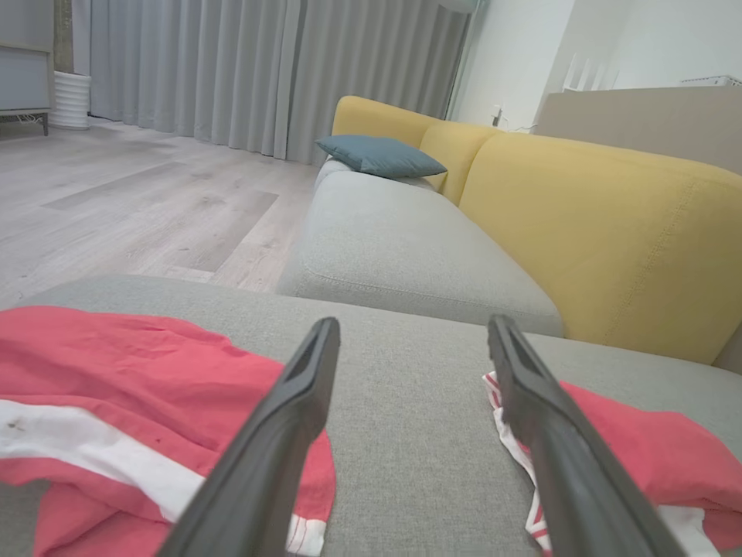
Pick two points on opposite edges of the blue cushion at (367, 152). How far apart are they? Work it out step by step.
True span: about 64.3 cm
Endpoints: (317, 141), (446, 171)
Span in the image = sqrt((446 - 317)^2 + (171 - 141)^2) = 132 px
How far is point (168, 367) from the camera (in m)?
0.24
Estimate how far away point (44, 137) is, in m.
2.17
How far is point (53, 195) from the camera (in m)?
1.45
